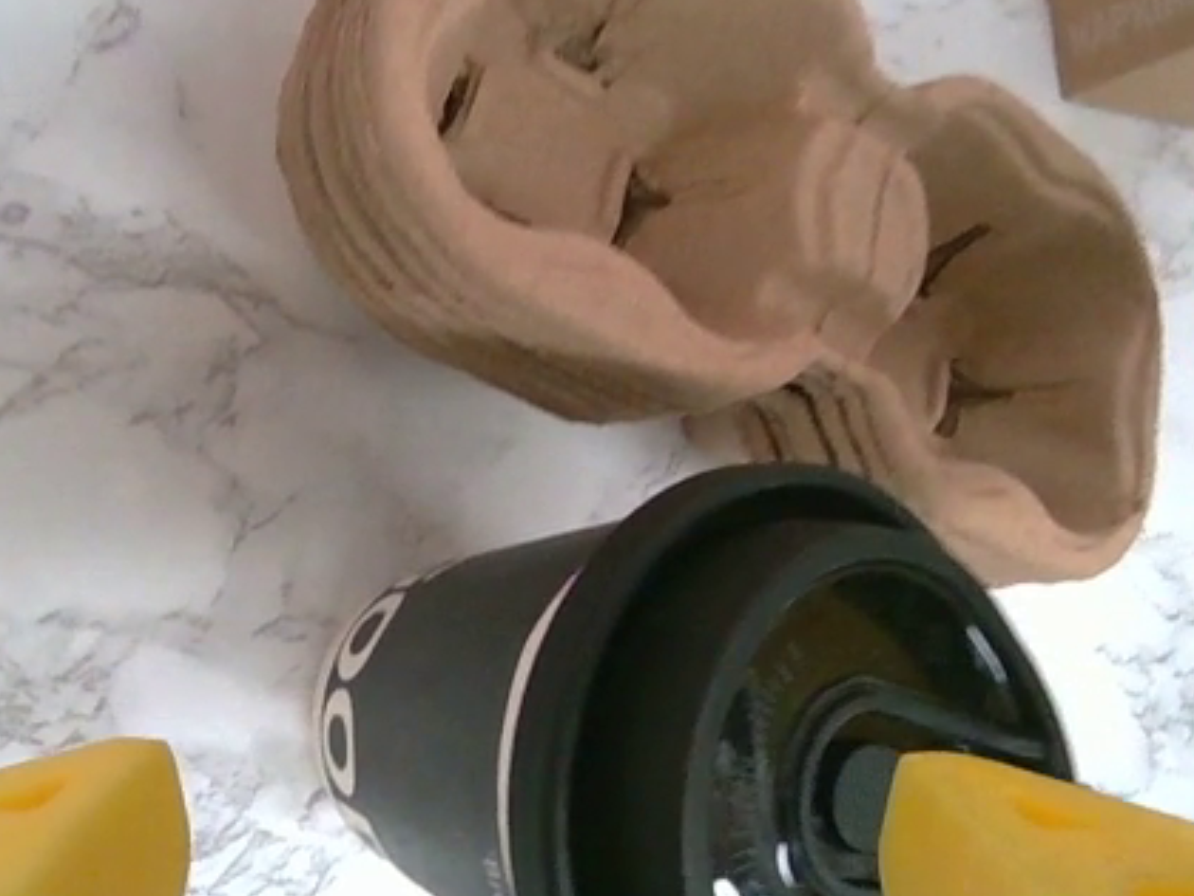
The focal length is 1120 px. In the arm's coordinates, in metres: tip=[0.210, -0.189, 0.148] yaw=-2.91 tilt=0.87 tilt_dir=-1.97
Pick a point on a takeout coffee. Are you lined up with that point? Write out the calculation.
Takeout coffee: at (604, 832)
Where the gripper would land if lowered straight down: (126, 700)
Offset right in the picture ≈ 0.028 m
Offset up in the picture ≈ -0.009 m
Picture right, in the arm's axes = (cos(yaw), sin(yaw)) = (cos(-2.91), sin(-2.91)) = (-0.973, -0.230)
Picture up, in the arm's axes = (-sin(yaw), cos(yaw)) = (0.230, -0.973)
Move = offset right * picture right + offset up * picture up = 0.028 * (-0.973, -0.230) + (-0.009) * (0.230, -0.973) = (-0.029, 0.002) m
Target = tip + move = (0.210, -0.189) + (-0.029, 0.002) = (0.181, -0.187) m
Distance to move = sqrt((-0.029)^2 + 0.002^2) = 0.029 m
Lined up (within 0.02 m)? 0.029 >= 0.02, so no
